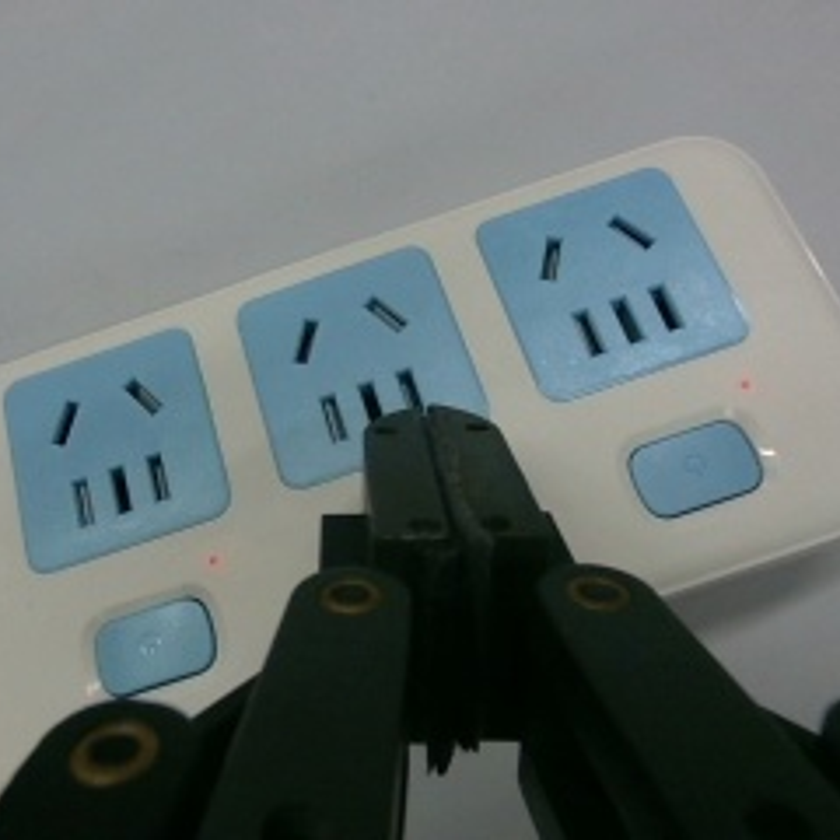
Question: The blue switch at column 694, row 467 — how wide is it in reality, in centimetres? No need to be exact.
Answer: 1 centimetre

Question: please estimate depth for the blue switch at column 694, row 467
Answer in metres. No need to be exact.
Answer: 0.11 metres

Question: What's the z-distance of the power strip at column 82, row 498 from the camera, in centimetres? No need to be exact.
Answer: 12 centimetres

